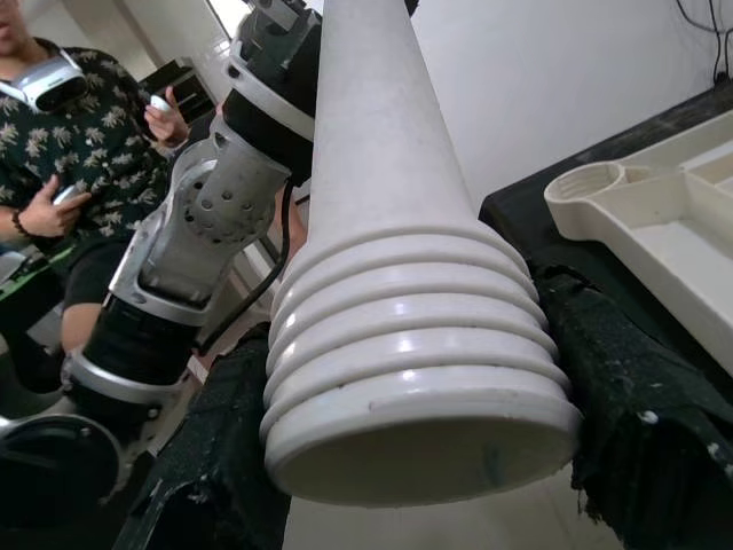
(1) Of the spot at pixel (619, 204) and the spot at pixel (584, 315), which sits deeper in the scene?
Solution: The spot at pixel (619, 204) is further away.
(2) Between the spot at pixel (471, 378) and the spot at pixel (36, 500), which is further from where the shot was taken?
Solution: The more distant is the spot at pixel (36, 500).
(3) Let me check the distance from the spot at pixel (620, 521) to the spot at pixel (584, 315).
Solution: I'd say 2.9 cm.
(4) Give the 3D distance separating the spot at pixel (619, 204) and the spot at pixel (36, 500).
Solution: Estimated: 44.8 cm.
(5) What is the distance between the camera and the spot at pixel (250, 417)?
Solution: That's 6.9 cm.
